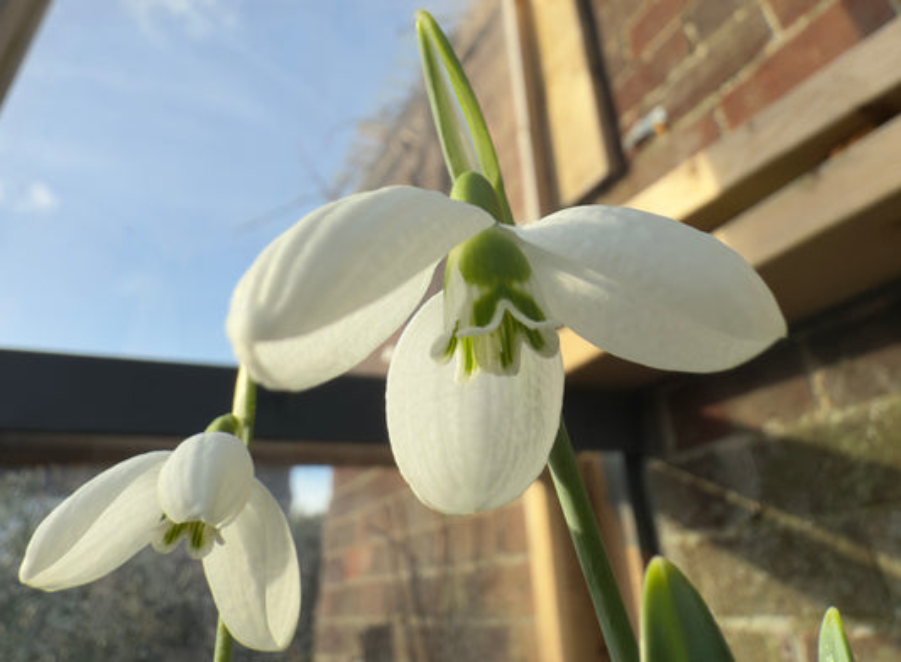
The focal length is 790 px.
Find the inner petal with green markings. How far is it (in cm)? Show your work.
Position in the image: (492, 306)
Opposite edges: (489, 228), (496, 374)
Size in the image = sqrt((496 - 489)**2 + (374 - 228)**2) = 146 px
True size ~ 1.4 cm
Distance from the camera = focal length * true size / size in the image = 790 * 1.4 / 146 = 7.6 cm
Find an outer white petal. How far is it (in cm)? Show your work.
Position in the image: (653, 287)
Opposite edges: (514, 230), (781, 335)
Size in the image = sqrt((781 - 514)**2 + (335 - 230)**2) = 287 px
True size ~ 2.4 cm
Distance from the camera = focal length * true size / size in the image = 790 * 2.4 / 287 = 6.6 cm
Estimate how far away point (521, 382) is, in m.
0.081
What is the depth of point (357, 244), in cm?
6.2
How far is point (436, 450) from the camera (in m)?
0.079
